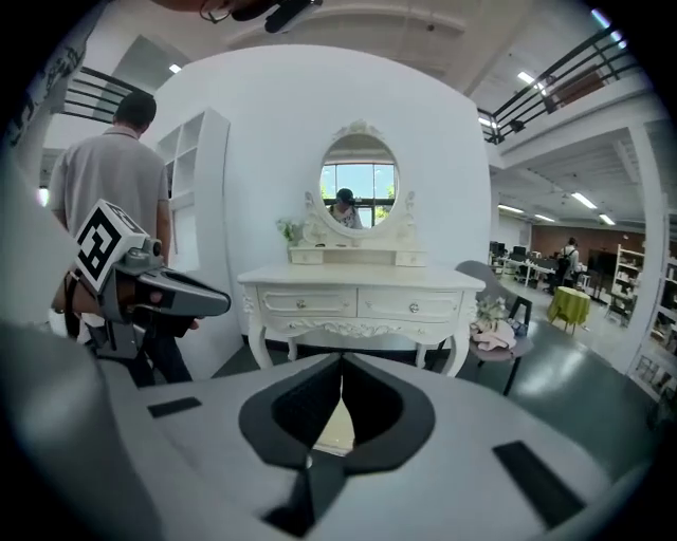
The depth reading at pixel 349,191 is 888 mm.
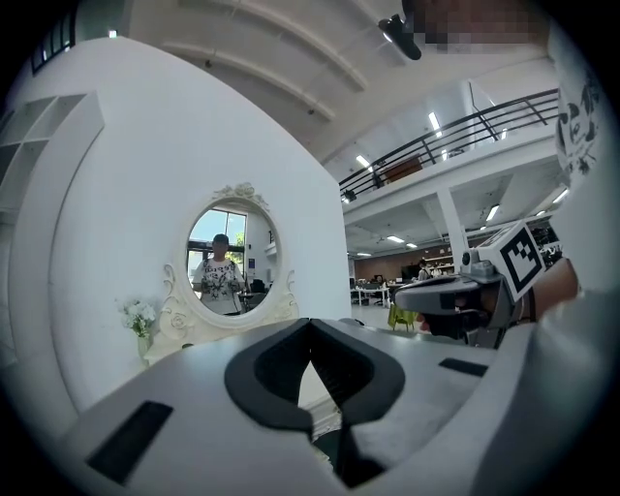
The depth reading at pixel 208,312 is 527 mm.
